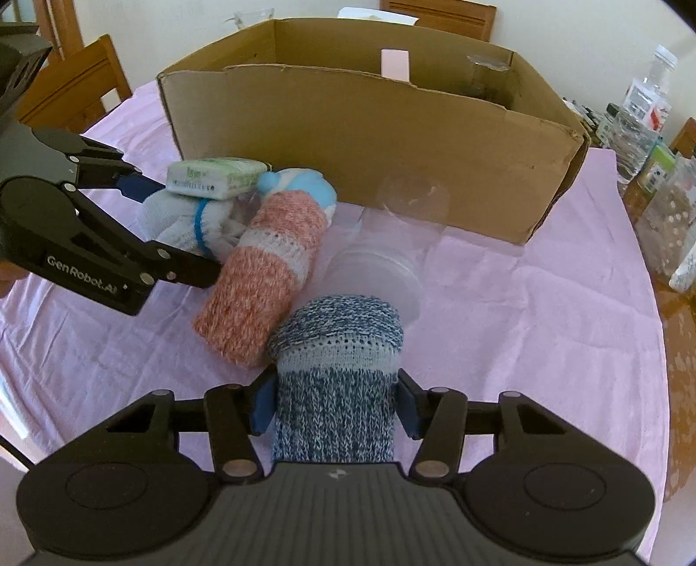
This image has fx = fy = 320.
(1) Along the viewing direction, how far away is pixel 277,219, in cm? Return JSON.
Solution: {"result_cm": 14.5}
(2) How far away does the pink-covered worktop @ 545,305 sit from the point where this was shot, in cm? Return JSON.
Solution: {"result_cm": 19.7}
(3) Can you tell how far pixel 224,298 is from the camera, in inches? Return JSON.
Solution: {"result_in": 5.4}
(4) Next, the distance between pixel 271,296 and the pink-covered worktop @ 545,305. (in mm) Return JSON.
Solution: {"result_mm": 181}
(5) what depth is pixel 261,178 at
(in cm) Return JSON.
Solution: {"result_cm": 17.4}
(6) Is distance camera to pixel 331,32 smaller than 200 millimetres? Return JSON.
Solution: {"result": false}
